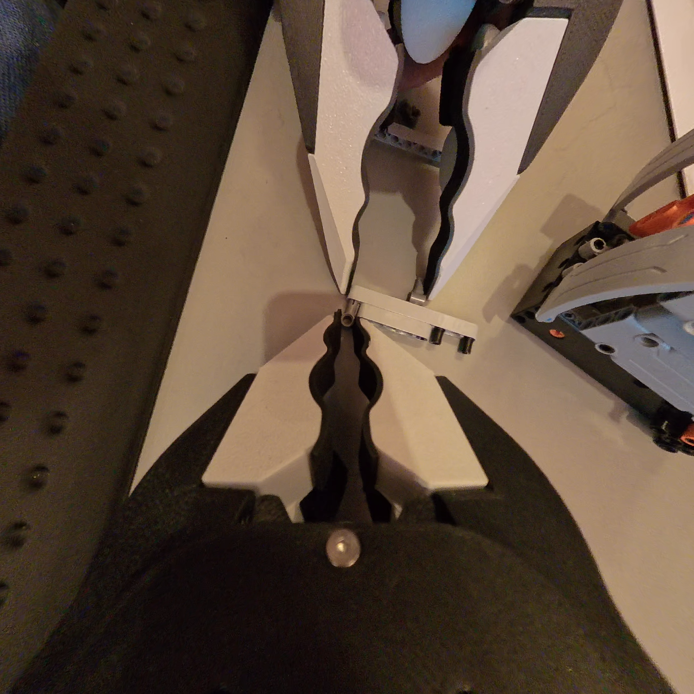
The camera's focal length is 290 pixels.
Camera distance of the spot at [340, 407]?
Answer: Close to 14.9 cm.
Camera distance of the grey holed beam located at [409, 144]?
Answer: Close to 17.5 cm.
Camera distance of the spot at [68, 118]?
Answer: Close to 14.5 cm.
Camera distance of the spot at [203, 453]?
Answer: Close to 6.9 cm.
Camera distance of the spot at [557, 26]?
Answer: Close to 8.7 cm.
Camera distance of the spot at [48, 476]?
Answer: Close to 11.9 cm.
